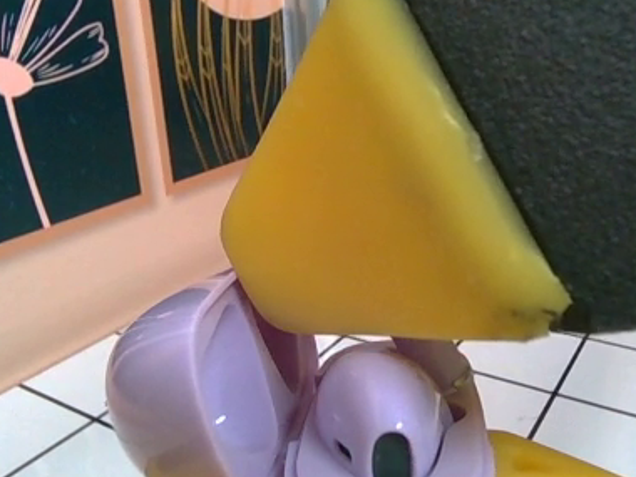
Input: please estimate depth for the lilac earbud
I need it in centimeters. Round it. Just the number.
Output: 6
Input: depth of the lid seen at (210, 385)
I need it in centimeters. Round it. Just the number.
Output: 6
